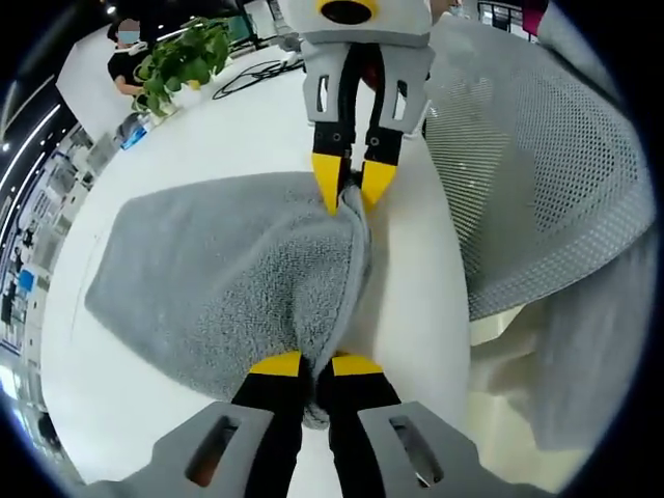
Prompt: How far into the scene is the white tabletop located at (249, 125), counting from the camera in metres? Tell me briefly.
Response: 0.289 m.

Prompt: Determine whether the grey towel located at (228, 275) is positioned at a distance of less than 0.31 m from the camera.
Response: yes

Prompt: Of the spot at pixel (173, 338) and the spot at pixel (208, 114), which lies nearer to the camera? Tell me briefly.
Response: That's the spot at pixel (173, 338).

Prompt: What is the direct line distance between the grey towel located at (228, 275) and the white tabletop located at (249, 125) in metres? Tell me briefly.
Response: About 0.266 m, straight-line.

Prompt: If you measured straight from the spot at pixel (278, 278) to the spot at pixel (151, 322) with a ruler, what would you get in metres? Tell me briefly.
Response: Estimated: 0.124 m.

Prompt: Give me the range from the camera to the spot at pixel (151, 322). (in metres) Tell me briefly.
Response: I'd say 0.136 m.

Prompt: Checking: how far is the spot at pixel (196, 206) from my camera right now in metres? Tell me briefly.
Response: Looks like 0.191 m.

